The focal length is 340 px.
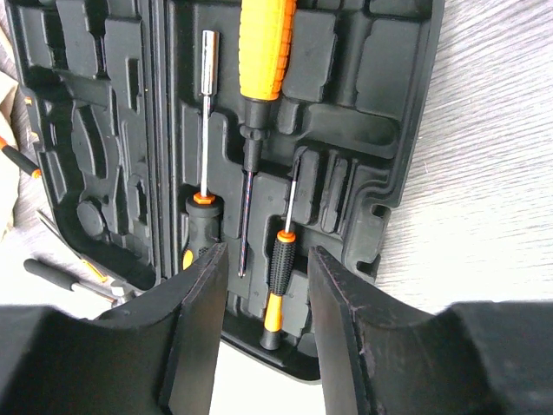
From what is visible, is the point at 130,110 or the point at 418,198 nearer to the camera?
the point at 418,198

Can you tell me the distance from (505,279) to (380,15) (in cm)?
14.4

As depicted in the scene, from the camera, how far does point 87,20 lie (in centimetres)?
21.9

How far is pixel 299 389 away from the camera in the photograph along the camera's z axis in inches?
11.20

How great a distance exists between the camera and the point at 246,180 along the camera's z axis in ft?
0.659

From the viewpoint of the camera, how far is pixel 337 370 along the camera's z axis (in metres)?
0.082

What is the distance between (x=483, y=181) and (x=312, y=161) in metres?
0.084

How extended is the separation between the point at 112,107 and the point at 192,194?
98mm

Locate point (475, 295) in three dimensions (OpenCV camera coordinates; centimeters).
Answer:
(10.9, 4.8, 18.6)

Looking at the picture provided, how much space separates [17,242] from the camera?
469 millimetres

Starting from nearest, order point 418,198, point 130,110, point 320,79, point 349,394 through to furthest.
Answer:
point 349,394 < point 320,79 < point 418,198 < point 130,110

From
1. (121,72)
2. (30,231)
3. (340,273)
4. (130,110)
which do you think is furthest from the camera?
(30,231)

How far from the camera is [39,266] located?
438mm

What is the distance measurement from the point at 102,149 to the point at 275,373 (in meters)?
0.241

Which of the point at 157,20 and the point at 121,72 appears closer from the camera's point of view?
the point at 157,20

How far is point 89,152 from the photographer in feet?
0.910

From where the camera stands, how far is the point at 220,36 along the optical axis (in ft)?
0.612

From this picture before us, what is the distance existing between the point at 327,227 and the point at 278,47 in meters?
0.094

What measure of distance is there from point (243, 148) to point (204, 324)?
0.430 feet

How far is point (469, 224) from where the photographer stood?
175 millimetres

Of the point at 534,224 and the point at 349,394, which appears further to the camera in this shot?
the point at 534,224

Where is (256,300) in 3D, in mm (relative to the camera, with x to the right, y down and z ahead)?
(-14, 64, 233)

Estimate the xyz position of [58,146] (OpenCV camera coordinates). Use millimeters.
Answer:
(-188, -53, 290)
